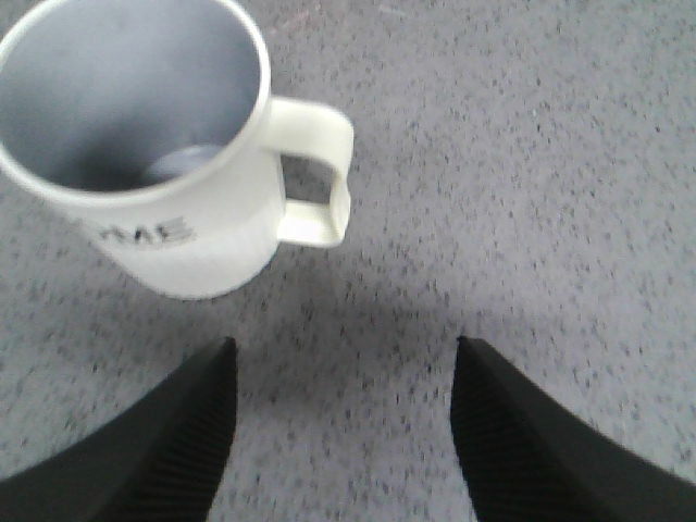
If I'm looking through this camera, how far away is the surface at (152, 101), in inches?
8.5 inches.
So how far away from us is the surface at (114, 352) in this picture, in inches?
8.7 inches.
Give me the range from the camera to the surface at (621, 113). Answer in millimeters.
272 millimeters.
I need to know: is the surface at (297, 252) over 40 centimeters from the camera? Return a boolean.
False
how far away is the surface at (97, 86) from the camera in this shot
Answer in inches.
7.8 inches.
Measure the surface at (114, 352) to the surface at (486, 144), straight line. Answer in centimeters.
19.4 centimeters.
